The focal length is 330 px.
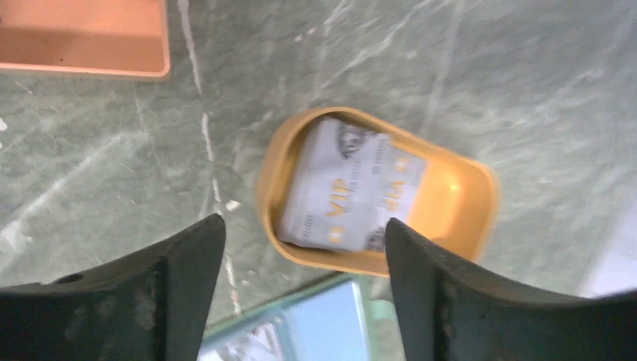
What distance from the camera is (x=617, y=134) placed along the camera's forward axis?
1.254 feet

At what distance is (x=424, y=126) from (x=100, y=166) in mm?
235

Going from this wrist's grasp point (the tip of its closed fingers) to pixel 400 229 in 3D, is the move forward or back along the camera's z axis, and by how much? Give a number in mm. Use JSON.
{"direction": "back", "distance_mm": 27}

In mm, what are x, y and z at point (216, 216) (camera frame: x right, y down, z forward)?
(-43, 14, 138)

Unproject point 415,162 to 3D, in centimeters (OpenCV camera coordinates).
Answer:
(8.3, -1.7, 27.3)

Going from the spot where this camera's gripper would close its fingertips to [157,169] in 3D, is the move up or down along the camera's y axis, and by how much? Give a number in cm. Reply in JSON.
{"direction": "up", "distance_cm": 2.6}

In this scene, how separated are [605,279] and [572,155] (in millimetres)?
218

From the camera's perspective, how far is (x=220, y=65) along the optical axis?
0.665ft

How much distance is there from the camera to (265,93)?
8.53 inches

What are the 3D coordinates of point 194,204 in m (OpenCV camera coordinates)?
(-0.081, 0.015, 0.215)

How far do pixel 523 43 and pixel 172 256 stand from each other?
341 mm

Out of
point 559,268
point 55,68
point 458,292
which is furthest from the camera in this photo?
point 559,268

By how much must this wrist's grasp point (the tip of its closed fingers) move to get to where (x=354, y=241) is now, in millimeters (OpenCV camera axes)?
(32, 25, 85)

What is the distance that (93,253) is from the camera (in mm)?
198

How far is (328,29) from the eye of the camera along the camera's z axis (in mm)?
224

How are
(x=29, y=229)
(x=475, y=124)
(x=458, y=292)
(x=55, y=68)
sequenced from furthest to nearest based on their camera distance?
1. (x=475, y=124)
2. (x=29, y=229)
3. (x=55, y=68)
4. (x=458, y=292)

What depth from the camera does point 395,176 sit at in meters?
0.265

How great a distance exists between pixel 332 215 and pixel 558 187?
295 millimetres

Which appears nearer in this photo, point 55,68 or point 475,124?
point 55,68

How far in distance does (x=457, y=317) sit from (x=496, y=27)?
293 mm

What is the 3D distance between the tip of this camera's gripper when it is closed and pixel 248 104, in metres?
0.102

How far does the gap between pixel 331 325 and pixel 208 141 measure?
17.6 cm

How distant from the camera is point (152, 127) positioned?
19.6 centimetres

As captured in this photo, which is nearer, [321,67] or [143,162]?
[143,162]

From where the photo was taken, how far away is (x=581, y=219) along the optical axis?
391mm

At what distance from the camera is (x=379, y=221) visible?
0.263 metres

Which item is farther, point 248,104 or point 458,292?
point 248,104
